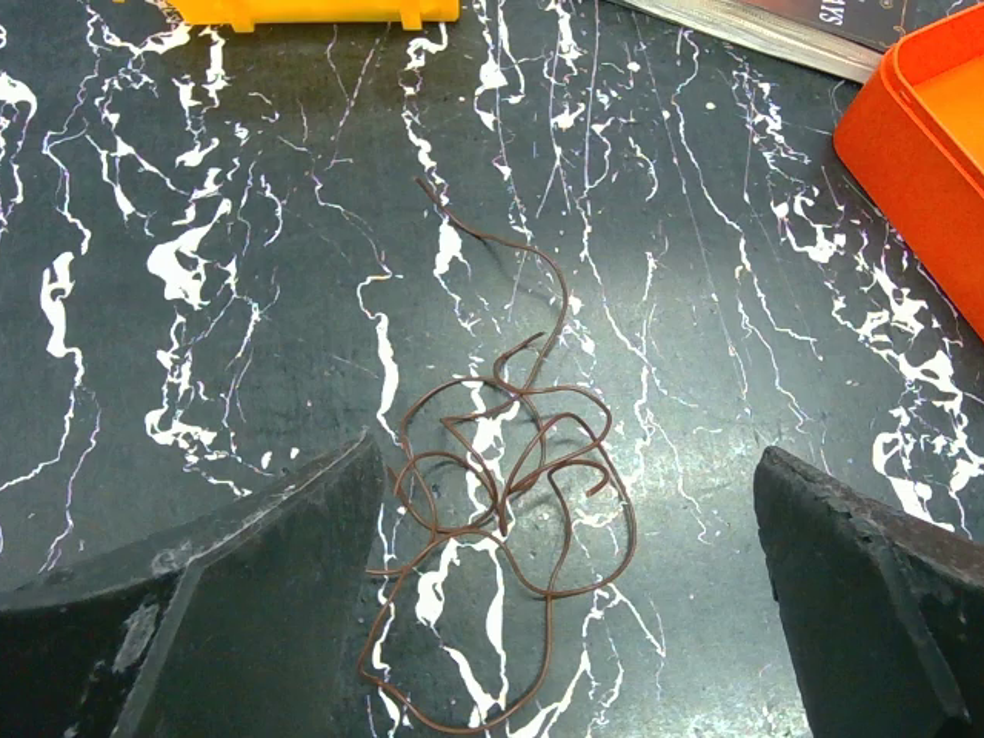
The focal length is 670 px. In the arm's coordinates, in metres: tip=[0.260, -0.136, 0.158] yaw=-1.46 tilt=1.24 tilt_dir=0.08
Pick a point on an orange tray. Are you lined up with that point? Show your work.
Orange tray: pixel (946, 145)
Spot straight below the gripper: (533, 536)
Error right in the picture ≈ 0.183 m
Error up in the picture ≈ 0.172 m
Picture right, in the arm's axes = (cos(yaw), sin(yaw)) = (cos(-1.46), sin(-1.46)) = (0.111, -0.994)
Picture up, in the arm's axes = (-sin(yaw), cos(yaw)) = (0.994, 0.111)
Move = error right * picture right + error up * picture up = 0.183 * (0.111, -0.994) + 0.172 * (0.994, 0.111) = (0.191, -0.163) m
New position = tip + move = (0.260, -0.136) + (0.191, -0.163) = (0.451, -0.299) m
Distance to move = sqrt(0.191^2 + (-0.163)^2) = 0.251 m
Lined up (within 0.02 m)? 0.251 >= 0.02, so no
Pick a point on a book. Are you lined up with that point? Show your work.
Book: pixel (827, 34)
Spot straight below the gripper: (533, 536)
Error right in the picture ≈ 0.158 m
Error up in the picture ≈ 0.277 m
Picture right, in the arm's axes = (cos(yaw), sin(yaw)) = (cos(-1.46), sin(-1.46)) = (0.111, -0.994)
Picture up, in the arm's axes = (-sin(yaw), cos(yaw)) = (0.994, 0.111)
Move = error right * picture right + error up * picture up = 0.158 * (0.111, -0.994) + 0.277 * (0.994, 0.111) = (0.293, -0.126) m
New position = tip + move = (0.260, -0.136) + (0.293, -0.126) = (0.553, -0.262) m
Distance to move = sqrt(0.293^2 + (-0.126)^2) = 0.319 m
Lined up (within 0.02 m)? 0.319 >= 0.02, so no
